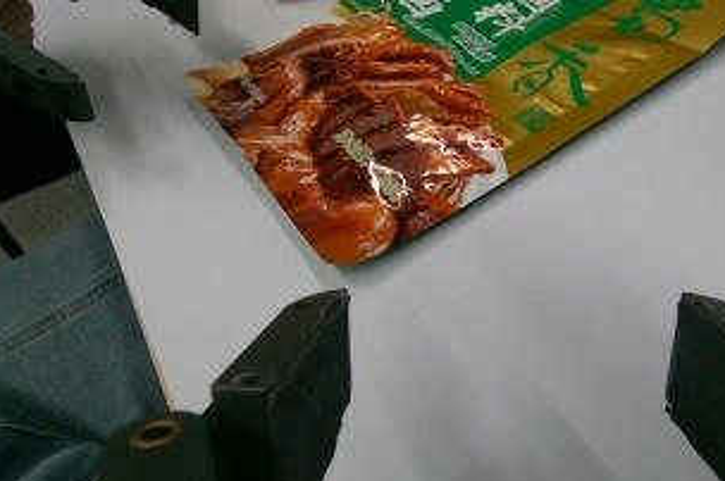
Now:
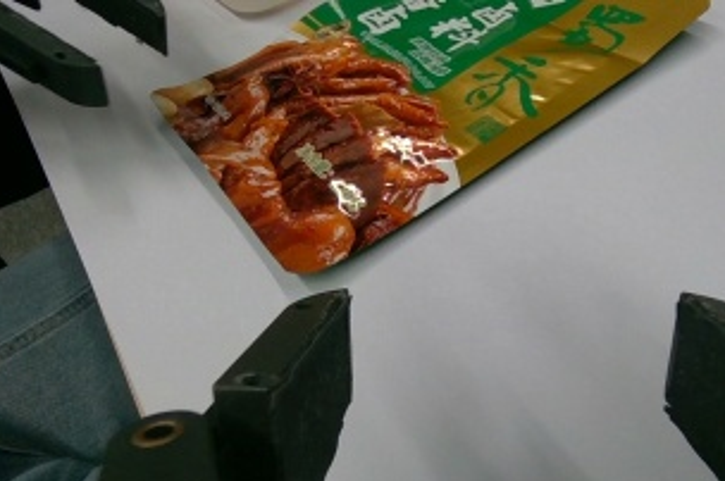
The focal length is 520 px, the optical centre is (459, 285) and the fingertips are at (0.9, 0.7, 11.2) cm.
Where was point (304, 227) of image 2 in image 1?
[342, 216]
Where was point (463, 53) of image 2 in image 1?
[509, 39]
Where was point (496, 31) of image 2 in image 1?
[543, 17]
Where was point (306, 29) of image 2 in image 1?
[345, 12]
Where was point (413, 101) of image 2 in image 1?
[457, 87]
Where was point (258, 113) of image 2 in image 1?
[296, 96]
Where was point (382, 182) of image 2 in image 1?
[425, 171]
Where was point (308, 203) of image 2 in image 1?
[348, 191]
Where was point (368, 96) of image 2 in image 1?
[410, 81]
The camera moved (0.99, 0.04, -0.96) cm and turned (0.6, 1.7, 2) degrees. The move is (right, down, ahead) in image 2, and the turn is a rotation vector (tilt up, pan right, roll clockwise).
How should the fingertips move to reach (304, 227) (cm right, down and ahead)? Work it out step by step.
In image 1: (342, 216)
Lens distortion: small
With the camera's turn undone = (342, 216) rotated by (-0.6, -1.7, -2) degrees = (324, 225)
Disparity in x = 324 − 304 = 20 px
Pixels from centre = 324 − 459 = -135 px
Depth = (focal length × move right − pixels from centre × move ahead) ÷ disparity = (520 × 0.99 − (-135) × (-0.96)) ÷ 20 = (514.8 − 129.6) ÷ 20 = 385.2 ÷ 20 = 19.3 cm
Right of the camera = (x − centre x) × depth ÷ focal length = (304 − 459) × 19.3 ÷ 520 = -5.8 cm
Down from the camera = (y − centre y) × depth ÷ focal length = (227 − 285) × 19.3 ÷ 520 = -2.2 cm
From the fingertips = (right, down, depth) − fingertips = (-5.8, -2.2, 19.3) − (0.9, 0.7, 11.2) = (-6.7, -2.9, 8.1) cm
Is that point where the fingertips would close? no
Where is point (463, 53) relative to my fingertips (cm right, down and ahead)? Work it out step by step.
In image 1: (509, 39)
Lens distortion: small
With the camera's turn undone = (509, 39) rotated by (-0.6, -1.7, -2) degrees = (485, 45)
Disparity in x = 485 − 463 = 22 px
Pixels from centre = 485 − 459 = 26 px
Depth = (focal length × move right − pixels from centre × move ahead) ÷ disparity = (520 × 0.99 − 26 × (-0.96)) ÷ 22 = (514.8 − (-24.96)) ÷ 22 = 539.76 ÷ 22 = 24.5 cm
Right of the camera = (x − centre x) × depth ÷ focal length = (463 − 459) × 24.5 ÷ 520 = 0.2 cm
Down from the camera = (y − centre y) × depth ÷ focal length = (53 − 285) × 24.5 ÷ 520 = -10.9 cm
From the fingertips = (right, down, depth) − fingertips = (0.2, -10.9, 24.5) − (0.9, 0.7, 11.2) = (-0.7, -11.6, 13.3) cm
Is that point where the fingertips would close? no
